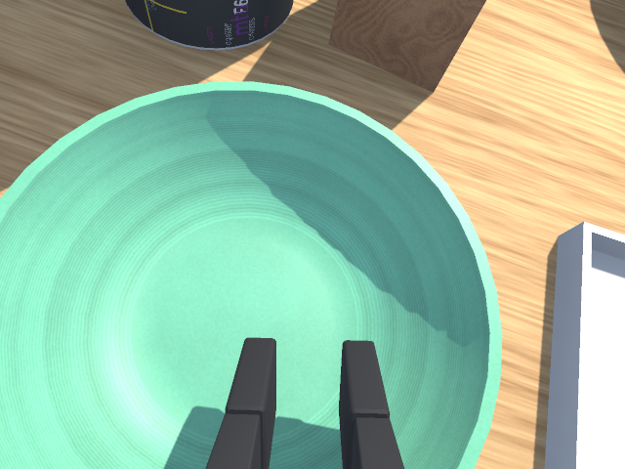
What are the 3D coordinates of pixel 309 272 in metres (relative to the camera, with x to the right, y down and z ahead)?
(-0.001, 0.011, 0.129)

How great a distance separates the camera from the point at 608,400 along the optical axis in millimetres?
128

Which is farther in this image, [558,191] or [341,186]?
[558,191]

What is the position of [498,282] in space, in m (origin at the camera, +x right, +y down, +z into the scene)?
(0.061, 0.016, 0.141)

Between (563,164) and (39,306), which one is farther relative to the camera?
(563,164)

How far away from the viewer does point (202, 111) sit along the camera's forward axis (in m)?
0.118

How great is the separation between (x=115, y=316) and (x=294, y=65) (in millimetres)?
110

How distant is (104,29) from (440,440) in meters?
0.173

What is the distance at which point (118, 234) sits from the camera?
0.118 meters

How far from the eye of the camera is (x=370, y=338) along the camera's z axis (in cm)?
12.2

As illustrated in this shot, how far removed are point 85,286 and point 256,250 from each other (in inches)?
1.84

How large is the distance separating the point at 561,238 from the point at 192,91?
0.130 metres

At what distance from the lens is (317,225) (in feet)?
0.436

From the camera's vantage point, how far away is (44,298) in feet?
0.336

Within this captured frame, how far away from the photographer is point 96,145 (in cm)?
10.7

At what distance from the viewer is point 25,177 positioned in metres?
0.098

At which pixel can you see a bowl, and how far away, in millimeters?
[226,261], 127 millimeters
